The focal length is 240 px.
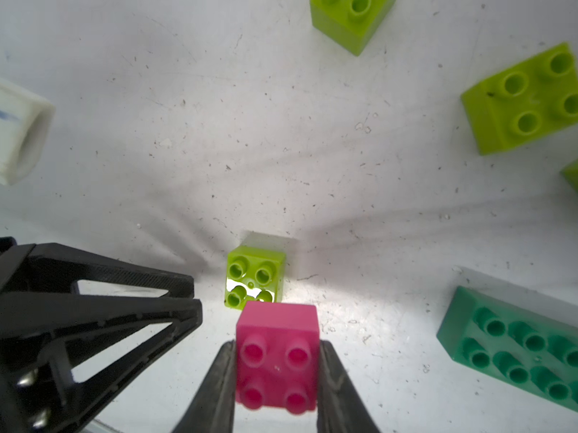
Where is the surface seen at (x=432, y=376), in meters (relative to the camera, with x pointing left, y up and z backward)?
(-0.082, -0.086, -0.143)

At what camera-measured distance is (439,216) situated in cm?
13.5

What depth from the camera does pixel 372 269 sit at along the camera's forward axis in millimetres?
144

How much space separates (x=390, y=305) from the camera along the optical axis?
0.144 metres

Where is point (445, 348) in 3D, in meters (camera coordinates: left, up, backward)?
(-0.080, -0.064, -0.129)

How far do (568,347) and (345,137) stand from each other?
5.27 inches

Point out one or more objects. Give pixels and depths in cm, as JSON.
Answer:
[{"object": "pink brick", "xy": [276, 359], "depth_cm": 8.8}, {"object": "lime brick", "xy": [255, 277], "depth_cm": 13.3}]

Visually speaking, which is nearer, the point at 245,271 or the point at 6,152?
the point at 6,152

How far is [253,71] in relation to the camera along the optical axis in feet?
0.478

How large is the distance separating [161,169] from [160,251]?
54 millimetres

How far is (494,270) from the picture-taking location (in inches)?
5.21

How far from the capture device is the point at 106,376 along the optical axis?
0.368ft

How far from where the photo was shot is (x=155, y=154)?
0.163 m

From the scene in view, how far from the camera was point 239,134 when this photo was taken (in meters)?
0.151

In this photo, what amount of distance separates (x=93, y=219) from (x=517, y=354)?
0.268m

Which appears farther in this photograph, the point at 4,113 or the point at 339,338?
the point at 339,338

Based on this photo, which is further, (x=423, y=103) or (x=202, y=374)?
(x=202, y=374)

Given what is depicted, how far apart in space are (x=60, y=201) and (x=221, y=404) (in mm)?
205
